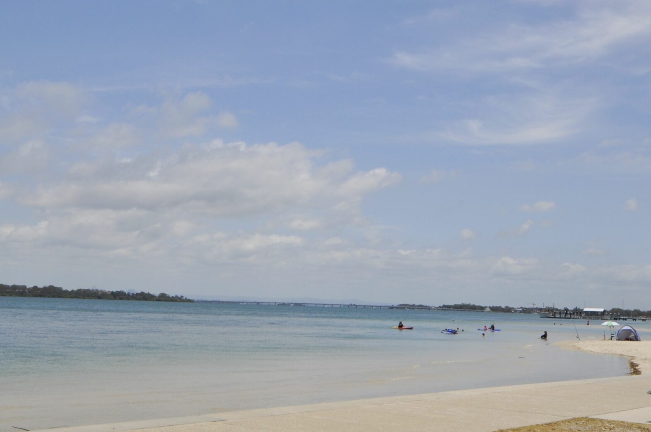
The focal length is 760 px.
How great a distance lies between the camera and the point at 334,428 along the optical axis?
400 inches

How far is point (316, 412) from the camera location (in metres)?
11.7

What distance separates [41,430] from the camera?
1060 cm

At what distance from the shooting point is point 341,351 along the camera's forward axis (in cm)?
4076

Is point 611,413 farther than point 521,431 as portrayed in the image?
Yes

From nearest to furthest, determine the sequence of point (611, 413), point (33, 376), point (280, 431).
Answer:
point (280, 431) < point (611, 413) < point (33, 376)

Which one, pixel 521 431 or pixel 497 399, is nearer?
pixel 521 431

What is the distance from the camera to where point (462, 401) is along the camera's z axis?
45.2 feet

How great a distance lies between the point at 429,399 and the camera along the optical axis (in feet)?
45.8

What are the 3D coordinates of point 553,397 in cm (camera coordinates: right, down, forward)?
(420, 337, 1495)

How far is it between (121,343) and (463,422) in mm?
34984

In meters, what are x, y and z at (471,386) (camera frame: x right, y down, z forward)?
(4.05, 4.80, 22.33)

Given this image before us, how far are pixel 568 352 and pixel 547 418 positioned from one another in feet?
126

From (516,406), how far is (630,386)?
17.8 feet

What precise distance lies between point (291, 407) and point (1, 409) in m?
7.05

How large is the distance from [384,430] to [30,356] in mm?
25666

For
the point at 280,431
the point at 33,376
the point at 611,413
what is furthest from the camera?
the point at 33,376

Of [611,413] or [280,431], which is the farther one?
[611,413]

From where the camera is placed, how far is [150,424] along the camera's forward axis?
1012 centimetres

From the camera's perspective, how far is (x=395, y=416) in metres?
11.6

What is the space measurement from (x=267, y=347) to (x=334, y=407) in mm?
30597

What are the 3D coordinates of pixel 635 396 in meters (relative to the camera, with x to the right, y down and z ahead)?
(5.84, 3.41, 15.39)

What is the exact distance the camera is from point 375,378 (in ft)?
81.8
